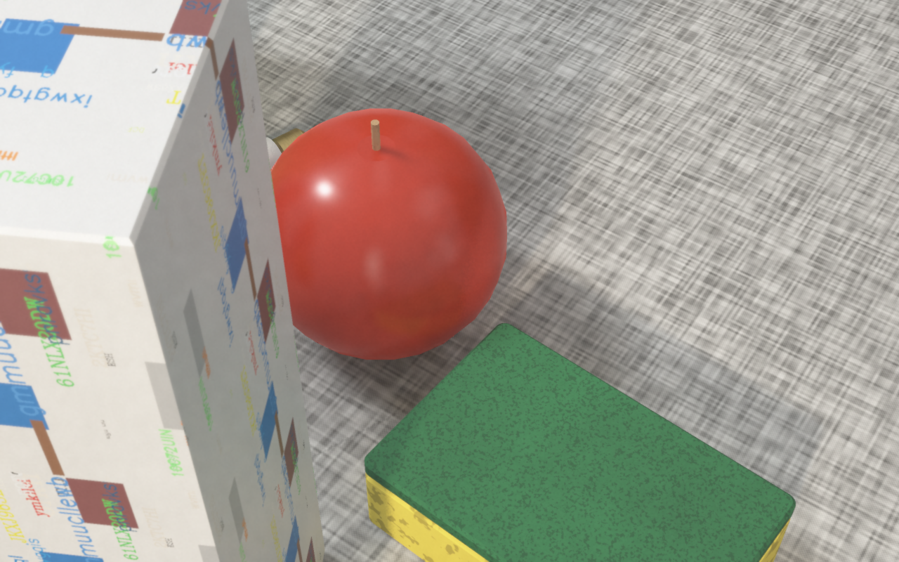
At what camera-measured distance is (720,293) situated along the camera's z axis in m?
0.442

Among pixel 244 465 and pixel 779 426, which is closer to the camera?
pixel 244 465

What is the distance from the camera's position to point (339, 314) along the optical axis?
1.241 feet

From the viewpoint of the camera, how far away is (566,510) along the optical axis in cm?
34.6

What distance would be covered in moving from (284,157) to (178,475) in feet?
0.611

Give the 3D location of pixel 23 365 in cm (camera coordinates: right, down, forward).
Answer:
(-6.8, 1.4, 20.2)

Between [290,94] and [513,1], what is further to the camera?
[513,1]

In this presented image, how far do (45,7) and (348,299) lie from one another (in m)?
0.175

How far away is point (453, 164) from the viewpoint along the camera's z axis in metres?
0.383

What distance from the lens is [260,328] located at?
0.858 ft

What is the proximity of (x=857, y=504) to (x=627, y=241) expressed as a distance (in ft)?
0.410

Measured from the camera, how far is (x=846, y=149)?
19.31 inches

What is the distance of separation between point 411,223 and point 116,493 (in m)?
0.159

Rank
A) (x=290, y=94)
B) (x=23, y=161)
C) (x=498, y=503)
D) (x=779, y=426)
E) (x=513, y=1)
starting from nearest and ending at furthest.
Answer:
1. (x=23, y=161)
2. (x=498, y=503)
3. (x=779, y=426)
4. (x=290, y=94)
5. (x=513, y=1)

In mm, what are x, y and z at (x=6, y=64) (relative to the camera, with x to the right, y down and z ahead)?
(-71, -34, 201)

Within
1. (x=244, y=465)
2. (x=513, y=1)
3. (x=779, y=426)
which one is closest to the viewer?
(x=244, y=465)

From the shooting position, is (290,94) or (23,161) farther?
(290,94)

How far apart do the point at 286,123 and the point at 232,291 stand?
0.274 meters

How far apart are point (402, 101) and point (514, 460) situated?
0.198m

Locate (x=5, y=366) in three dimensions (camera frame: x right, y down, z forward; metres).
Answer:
(-0.071, 0.014, 0.203)

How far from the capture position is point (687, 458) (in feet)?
1.173

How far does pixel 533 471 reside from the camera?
354 millimetres

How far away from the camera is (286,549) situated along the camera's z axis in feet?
1.024
